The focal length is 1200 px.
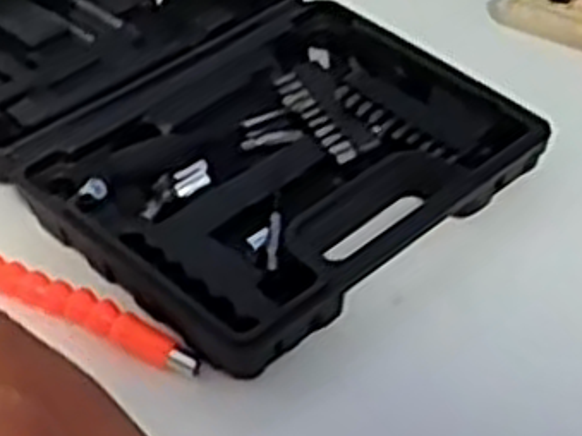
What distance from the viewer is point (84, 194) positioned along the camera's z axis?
569mm

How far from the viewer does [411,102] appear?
61.8cm

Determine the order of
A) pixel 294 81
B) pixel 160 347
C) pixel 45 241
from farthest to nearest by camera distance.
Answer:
1. pixel 294 81
2. pixel 45 241
3. pixel 160 347

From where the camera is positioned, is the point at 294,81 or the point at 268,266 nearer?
the point at 268,266

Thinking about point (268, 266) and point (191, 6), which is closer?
point (268, 266)

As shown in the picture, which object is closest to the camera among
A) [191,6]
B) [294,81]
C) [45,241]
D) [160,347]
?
[160,347]

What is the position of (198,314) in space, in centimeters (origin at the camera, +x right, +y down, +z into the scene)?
(-3.9, 4.1, 51.2)

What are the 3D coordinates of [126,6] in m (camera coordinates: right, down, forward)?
(-0.097, -0.125, 0.715)

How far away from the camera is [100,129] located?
59.5cm

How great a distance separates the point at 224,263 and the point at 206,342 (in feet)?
0.15

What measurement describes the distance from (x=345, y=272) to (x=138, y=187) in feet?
0.40

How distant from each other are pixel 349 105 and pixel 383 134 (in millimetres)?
24

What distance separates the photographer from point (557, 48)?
69.4cm

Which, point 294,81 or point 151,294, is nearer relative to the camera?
point 151,294

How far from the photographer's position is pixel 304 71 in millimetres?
633

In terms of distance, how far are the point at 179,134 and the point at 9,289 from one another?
0.371 ft

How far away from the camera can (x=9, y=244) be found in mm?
571

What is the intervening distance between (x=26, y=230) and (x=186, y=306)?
104 millimetres

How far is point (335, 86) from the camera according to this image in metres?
0.60

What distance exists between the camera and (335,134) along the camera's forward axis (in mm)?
593

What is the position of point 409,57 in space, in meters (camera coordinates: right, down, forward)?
(0.064, -0.086, 0.642)

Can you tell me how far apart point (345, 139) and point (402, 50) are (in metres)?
0.09

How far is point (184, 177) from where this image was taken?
1.948ft
